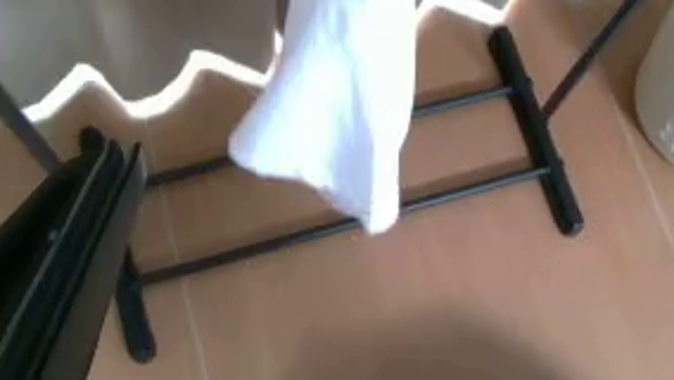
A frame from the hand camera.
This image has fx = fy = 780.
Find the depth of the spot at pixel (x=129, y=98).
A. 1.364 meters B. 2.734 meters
A.
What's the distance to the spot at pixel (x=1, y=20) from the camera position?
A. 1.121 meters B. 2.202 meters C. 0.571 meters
A.
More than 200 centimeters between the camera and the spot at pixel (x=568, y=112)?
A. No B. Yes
A.
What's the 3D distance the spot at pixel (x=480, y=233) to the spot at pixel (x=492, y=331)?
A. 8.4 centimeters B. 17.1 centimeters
B.
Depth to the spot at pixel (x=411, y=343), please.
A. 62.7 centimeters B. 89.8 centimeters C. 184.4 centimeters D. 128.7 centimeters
D.
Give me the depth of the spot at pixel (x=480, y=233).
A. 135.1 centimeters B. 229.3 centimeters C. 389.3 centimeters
A.
